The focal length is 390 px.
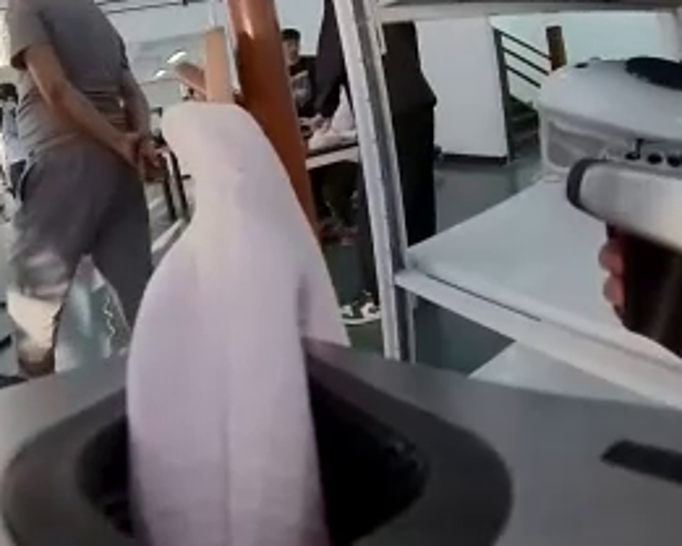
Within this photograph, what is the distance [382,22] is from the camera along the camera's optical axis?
1.674ft

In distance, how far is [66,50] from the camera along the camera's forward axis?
2.694 feet

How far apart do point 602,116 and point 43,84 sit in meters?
1.379

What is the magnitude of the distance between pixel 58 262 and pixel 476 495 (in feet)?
4.246

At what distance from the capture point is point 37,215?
0.941 metres

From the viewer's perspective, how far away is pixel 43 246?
97.7 centimetres

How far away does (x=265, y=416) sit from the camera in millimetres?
86

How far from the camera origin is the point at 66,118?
34.32 inches

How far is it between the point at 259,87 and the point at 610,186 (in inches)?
7.67

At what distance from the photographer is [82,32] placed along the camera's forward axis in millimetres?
846

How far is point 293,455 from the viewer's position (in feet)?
0.290

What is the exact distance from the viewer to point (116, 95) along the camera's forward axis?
1.020m

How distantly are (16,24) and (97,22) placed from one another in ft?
0.867

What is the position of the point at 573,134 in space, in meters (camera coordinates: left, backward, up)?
(-0.548, -0.845, 0.284)

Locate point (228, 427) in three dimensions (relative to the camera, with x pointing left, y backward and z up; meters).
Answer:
(0.023, -0.084, -0.034)

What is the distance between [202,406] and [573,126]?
3.289 ft

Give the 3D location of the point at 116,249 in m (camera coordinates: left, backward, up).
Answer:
(0.740, -1.189, 0.048)
